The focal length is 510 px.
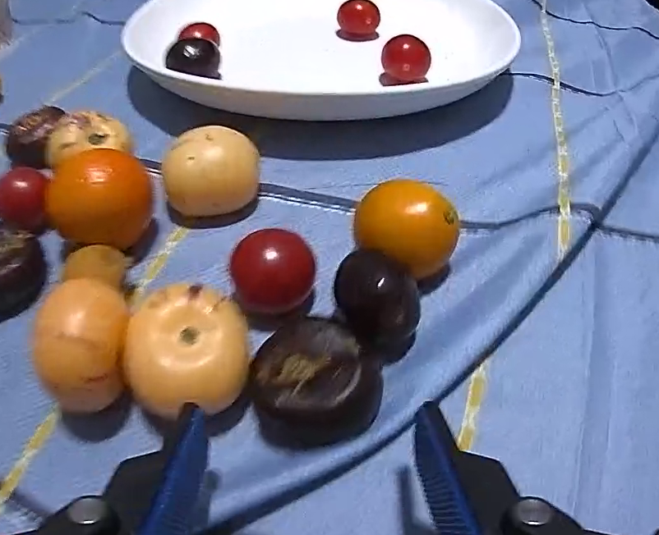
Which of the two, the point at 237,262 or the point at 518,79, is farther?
the point at 518,79

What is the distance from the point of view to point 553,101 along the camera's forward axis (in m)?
0.290

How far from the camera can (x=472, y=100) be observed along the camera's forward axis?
284 millimetres

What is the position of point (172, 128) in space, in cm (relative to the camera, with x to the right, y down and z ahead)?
(-8.6, -7.7, 26.3)

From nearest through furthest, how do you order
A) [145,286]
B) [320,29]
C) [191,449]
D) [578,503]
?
[191,449] < [578,503] < [145,286] < [320,29]

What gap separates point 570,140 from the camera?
0.797ft

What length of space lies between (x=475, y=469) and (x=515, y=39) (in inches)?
10.59

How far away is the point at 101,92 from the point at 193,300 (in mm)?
224

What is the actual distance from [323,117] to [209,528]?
0.184m

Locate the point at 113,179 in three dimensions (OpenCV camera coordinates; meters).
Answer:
(-0.081, -0.034, 0.176)

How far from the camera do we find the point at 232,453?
0.146m

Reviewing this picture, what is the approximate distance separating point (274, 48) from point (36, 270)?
0.219 m

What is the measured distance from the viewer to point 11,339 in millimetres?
172

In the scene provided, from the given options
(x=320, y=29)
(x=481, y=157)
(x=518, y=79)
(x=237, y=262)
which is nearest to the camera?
(x=237, y=262)

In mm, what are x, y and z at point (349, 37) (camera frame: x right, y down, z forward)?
(15, -160, 327)

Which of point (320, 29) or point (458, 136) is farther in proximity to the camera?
point (320, 29)

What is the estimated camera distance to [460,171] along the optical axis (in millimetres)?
238

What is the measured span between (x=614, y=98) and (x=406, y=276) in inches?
9.20

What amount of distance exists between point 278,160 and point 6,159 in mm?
167

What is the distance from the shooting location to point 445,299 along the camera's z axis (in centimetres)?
18.1

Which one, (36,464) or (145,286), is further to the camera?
(145,286)

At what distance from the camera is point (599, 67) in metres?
0.329

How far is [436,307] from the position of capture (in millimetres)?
179
